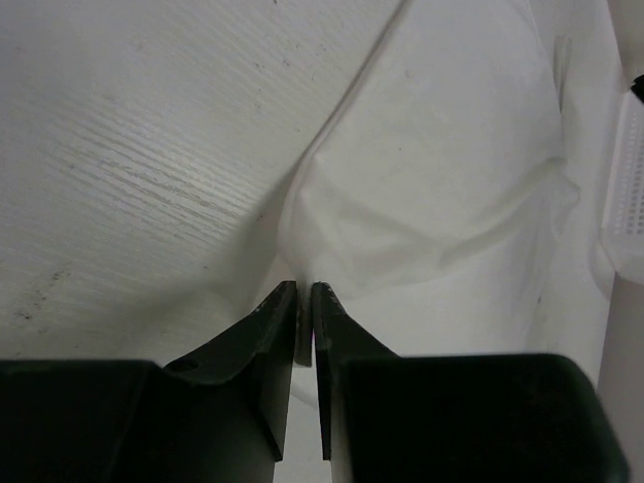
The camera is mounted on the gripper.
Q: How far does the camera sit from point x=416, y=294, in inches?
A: 10.2 inches
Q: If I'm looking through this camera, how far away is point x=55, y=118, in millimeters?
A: 116 millimeters
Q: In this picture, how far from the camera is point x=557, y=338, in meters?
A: 0.488 meters
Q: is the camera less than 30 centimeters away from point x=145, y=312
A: Yes
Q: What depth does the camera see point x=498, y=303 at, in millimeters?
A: 354 millimeters
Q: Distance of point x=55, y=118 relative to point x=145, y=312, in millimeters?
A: 67 millimeters
